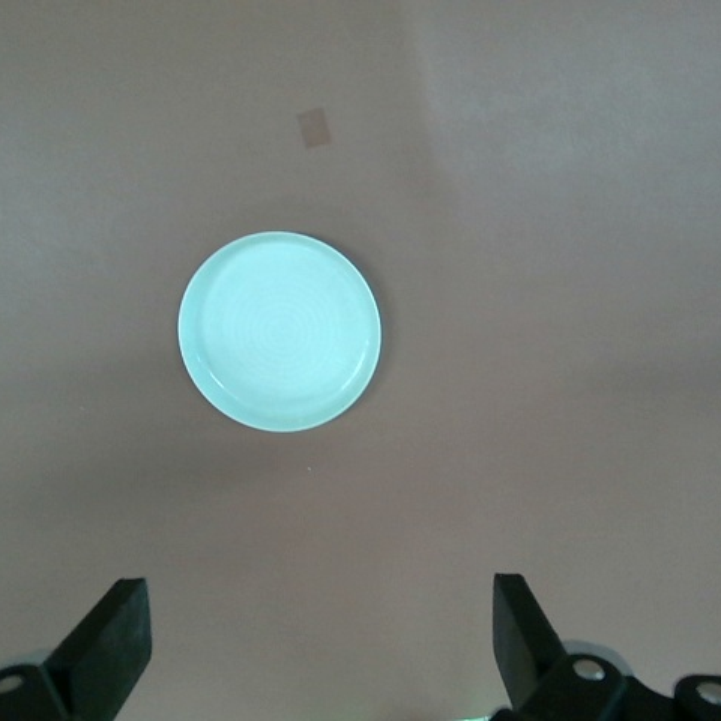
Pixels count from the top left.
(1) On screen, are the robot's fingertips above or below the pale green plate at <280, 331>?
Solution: below
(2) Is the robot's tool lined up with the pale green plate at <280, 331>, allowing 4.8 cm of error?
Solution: nope
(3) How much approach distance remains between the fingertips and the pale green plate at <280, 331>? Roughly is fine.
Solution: 15 in
